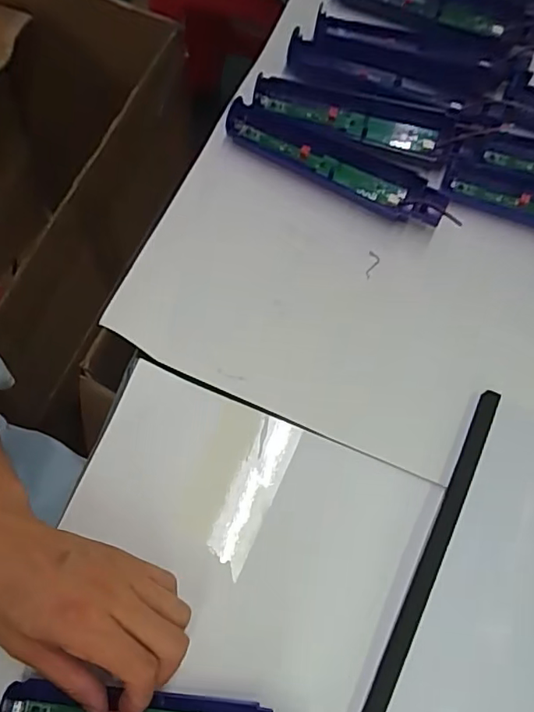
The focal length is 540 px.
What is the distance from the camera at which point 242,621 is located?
0.312 meters

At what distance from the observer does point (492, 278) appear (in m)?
0.445

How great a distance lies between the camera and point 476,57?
1.782 ft

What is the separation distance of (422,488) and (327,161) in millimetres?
260

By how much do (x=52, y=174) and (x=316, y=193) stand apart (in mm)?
890

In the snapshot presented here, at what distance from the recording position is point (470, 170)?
486mm

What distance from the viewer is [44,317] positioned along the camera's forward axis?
0.799 m

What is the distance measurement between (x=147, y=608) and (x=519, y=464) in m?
0.266

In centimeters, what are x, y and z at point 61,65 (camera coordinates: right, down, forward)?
(-34.9, -43.3, 104.0)

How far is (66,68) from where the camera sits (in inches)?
41.03

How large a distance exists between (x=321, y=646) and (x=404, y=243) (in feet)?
0.993

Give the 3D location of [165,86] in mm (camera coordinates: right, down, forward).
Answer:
(-156, -351, 919)

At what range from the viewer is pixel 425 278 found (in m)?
0.443

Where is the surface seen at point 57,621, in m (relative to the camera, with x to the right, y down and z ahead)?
(-0.103, 0.132, 0.231)

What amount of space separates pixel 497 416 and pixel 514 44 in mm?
325

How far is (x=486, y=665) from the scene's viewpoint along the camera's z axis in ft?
1.012

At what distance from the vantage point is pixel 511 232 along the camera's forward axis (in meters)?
0.469
